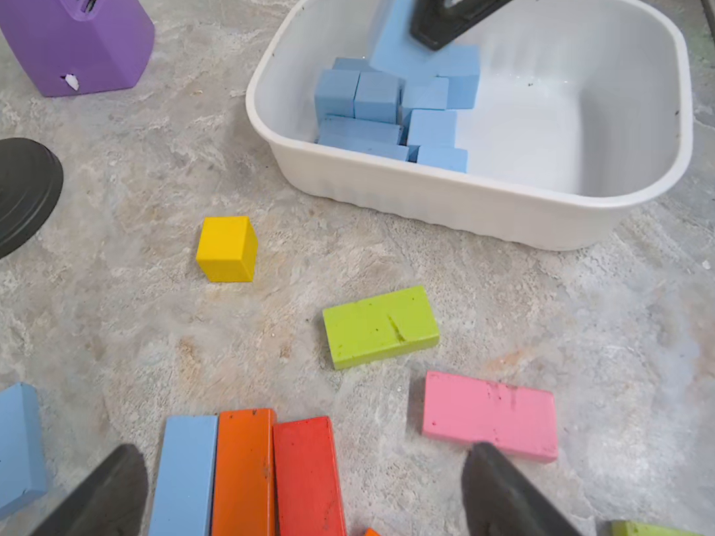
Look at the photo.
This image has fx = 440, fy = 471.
- How far is the pink block @ 476,410 beyond where the jaws currently end, along the gripper axis (centimeters)? Tell me briefly.
- Close to 8.5 centimetres.
- L/R offset to the blue brick @ 9,427 from the tips (centimeters)? Tell me briefly.
- 16.4 centimetres left or so.
- Forward gap along the gripper's axis between gripper tips and the blue brick @ 9,427 (centimeters)? Tell me briefly.
- 10.5 centimetres or so.
